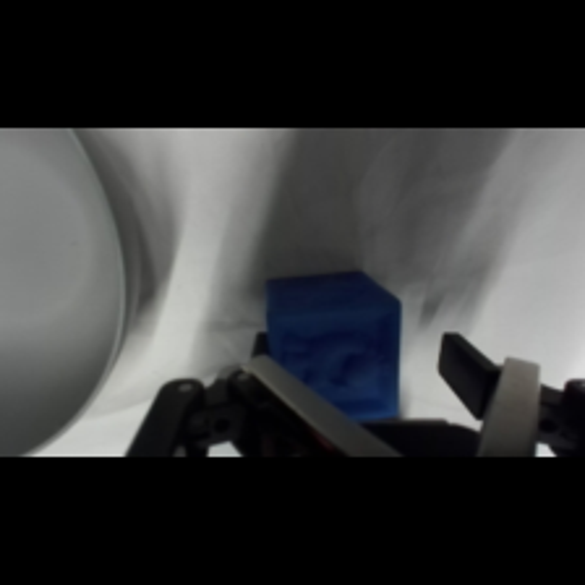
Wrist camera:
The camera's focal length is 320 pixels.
Where in the image do you see a blue cube, and how far from the camera (in mm)?
=> (332, 340), 134 millimetres
Does the point at (421, 335) fall at a range of less than 300 millimetres from the camera? Reply YES or NO.
=> YES.
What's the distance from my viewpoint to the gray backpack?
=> I can't answer that: there isn't a gray backpack in the photo.
